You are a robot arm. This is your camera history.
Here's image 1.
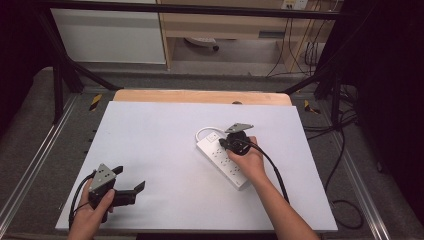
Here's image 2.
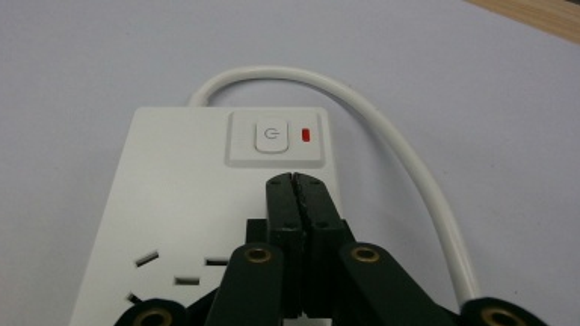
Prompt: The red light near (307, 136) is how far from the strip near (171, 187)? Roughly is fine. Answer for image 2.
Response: ~6 centimetres

